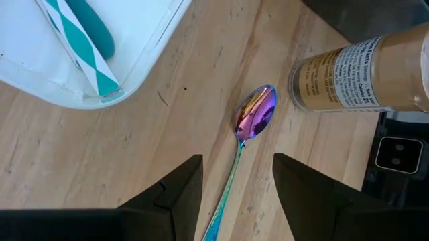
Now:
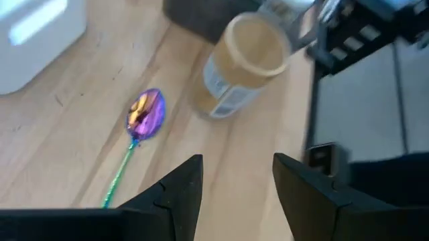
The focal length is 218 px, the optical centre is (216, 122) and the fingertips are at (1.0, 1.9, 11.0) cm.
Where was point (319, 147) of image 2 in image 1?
[399, 139]
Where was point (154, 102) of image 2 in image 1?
[265, 100]
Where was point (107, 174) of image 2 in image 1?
[218, 179]
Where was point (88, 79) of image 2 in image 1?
[189, 68]
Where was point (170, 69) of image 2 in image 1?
[270, 47]
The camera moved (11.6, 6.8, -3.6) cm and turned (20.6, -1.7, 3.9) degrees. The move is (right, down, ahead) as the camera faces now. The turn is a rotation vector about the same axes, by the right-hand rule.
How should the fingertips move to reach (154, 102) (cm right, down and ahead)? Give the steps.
In image 1: (265, 100)
Lens distortion: small
Without the rotation = (265, 100) rotated by (-20.6, 1.7, -3.9) degrees = (274, 176)
Shift in x = 274 - 154 = 120 px
Pixels from centre = 274 - 216 = 58 px
Depth = (focal length · move right - pixels from centre · move ahead) / shift = (218 · 11.6 - 58 · (-3.6)) / 120 = (2528.8 - (-208.8)) / 120 = 2737.6 / 120 = 22.8 cm
Right of the camera = (x - centre x) · depth / focal length = (154 - 216) · 22.8 / 218 = -6.5 cm
Down from the camera = (y - centre y) · depth / focal length = (102 - 122) · 22.8 / 218 = -2.1 cm
From the fingertips = (right, down, depth) - fingertips = (-6.5, -2.1, 22.8) - (1.0, 1.9, 11.0) = (-7.5, -4.0, 11.8) cm
If I closed now, would that point be between the fingertips? no
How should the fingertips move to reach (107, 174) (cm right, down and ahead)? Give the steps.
In image 1: (218, 179)
Lens distortion: small
Without the rotation = (218, 179) rotated by (-20.6, 1.7, -3.9) degrees = (233, 276)
Shift in x = 233 - 107 = 126 px
Pixels from centre = 233 - 216 = 17 px
Depth = (focal length · move right - pixels from centre · move ahead) / shift = (218 · 11.6 - 17 · (-3.6)) / 126 = (2528.8 - (-61.2)) / 126 = 2590 / 126 = 20.6 cm
Right of the camera = (x - centre x) · depth / focal length = (107 - 216) · 20.6 / 218 = -10.3 cm
Down from the camera = (y - centre y) · depth / focal length = (174 - 122) · 20.6 / 218 = 4.9 cm
From the fingertips = (right, down, depth) - fingertips = (-10.3, 4.9, 20.6) - (1.0, 1.9, 11.0) = (-11.3, 3.0, 9.6) cm
If I closed now, would that point be between the fingertips? no
